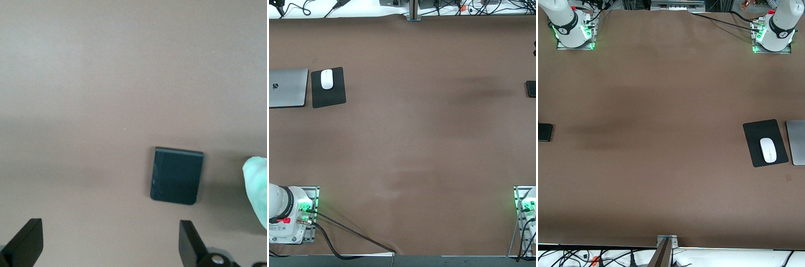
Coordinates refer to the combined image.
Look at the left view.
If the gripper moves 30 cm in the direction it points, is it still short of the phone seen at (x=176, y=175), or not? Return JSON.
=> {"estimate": false}
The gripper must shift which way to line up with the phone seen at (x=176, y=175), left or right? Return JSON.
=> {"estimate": "right"}
